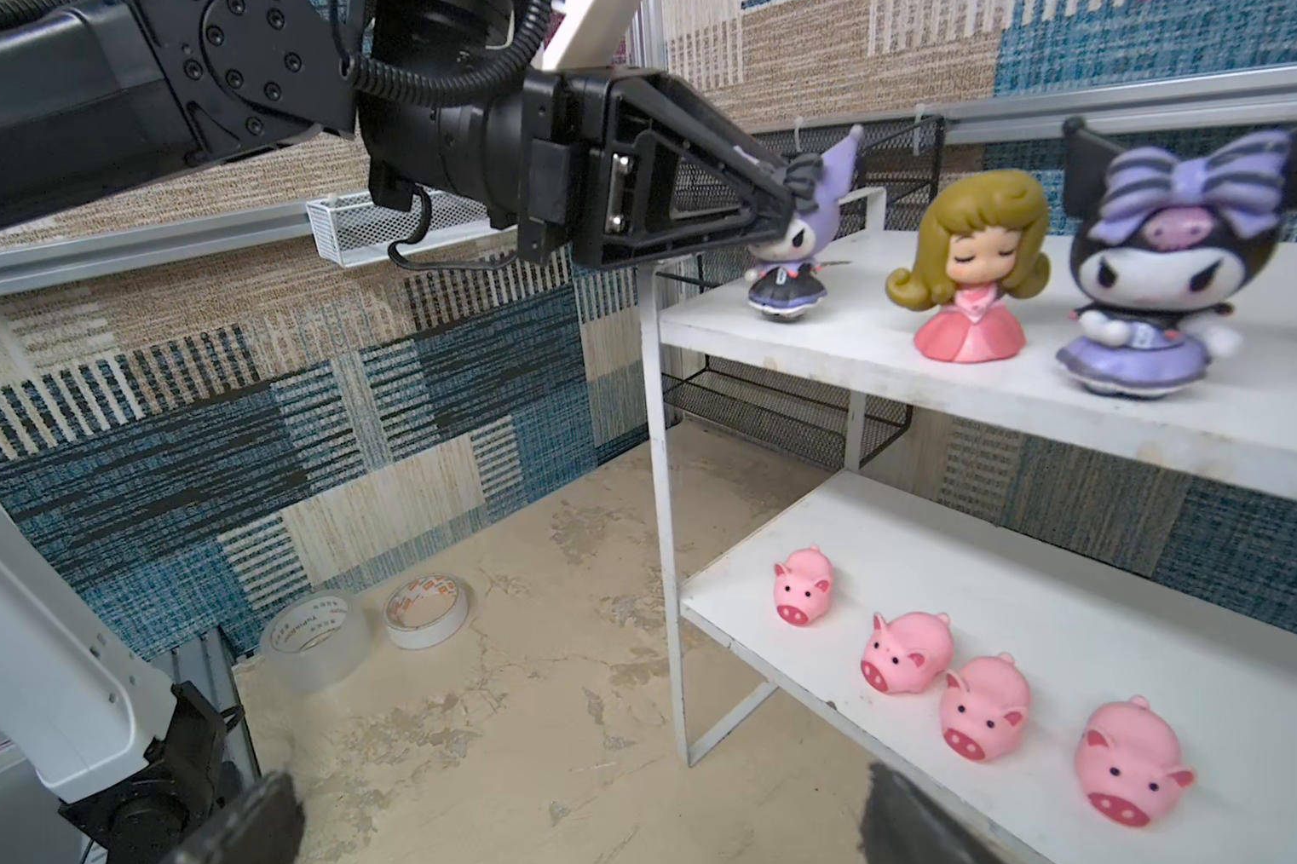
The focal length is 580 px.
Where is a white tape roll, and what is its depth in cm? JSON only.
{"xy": [424, 609], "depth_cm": 63.4}
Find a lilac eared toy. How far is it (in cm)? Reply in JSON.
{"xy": [788, 290], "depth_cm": 24.6}
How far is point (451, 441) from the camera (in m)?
0.80
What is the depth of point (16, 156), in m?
0.22
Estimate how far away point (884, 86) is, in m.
0.57
